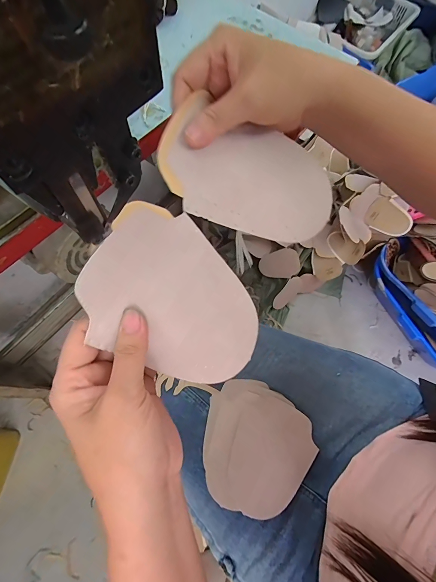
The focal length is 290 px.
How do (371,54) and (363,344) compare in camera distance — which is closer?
(363,344)

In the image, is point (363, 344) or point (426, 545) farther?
point (363, 344)

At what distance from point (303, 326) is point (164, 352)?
942mm

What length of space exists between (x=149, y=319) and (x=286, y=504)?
0.30 meters

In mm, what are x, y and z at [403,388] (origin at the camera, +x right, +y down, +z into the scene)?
(261, 138, 406)

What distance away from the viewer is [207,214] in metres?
0.21

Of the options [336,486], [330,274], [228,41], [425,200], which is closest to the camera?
[228,41]

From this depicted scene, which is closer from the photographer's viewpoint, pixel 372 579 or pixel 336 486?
pixel 372 579

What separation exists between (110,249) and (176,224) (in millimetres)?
50

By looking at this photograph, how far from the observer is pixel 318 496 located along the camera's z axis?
34.5cm

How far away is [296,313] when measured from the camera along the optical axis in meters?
1.08

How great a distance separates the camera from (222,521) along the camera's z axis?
367mm

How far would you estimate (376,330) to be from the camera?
1049 mm

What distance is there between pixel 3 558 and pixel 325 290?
1300mm

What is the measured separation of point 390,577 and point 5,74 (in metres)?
0.33

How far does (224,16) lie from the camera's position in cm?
49.9

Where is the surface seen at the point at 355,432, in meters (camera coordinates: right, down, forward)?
(0.178, 0.184, 0.374)

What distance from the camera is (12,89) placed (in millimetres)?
78

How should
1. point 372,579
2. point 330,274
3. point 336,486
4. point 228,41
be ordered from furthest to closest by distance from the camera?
point 330,274, point 336,486, point 372,579, point 228,41

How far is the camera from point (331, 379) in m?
0.41

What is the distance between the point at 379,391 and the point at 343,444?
0.09 metres

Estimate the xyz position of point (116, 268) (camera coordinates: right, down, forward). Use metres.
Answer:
(-0.059, -0.013, 0.168)

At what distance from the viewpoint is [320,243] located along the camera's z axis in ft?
3.18
